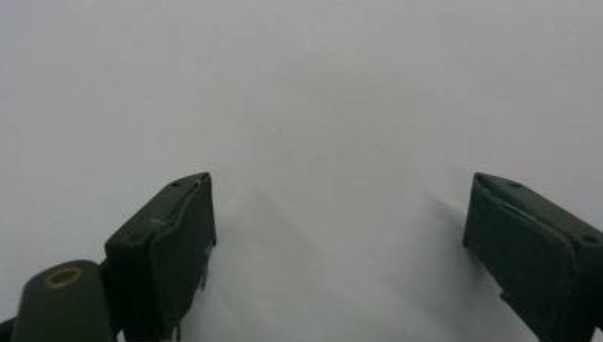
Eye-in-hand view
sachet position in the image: No sachet in view
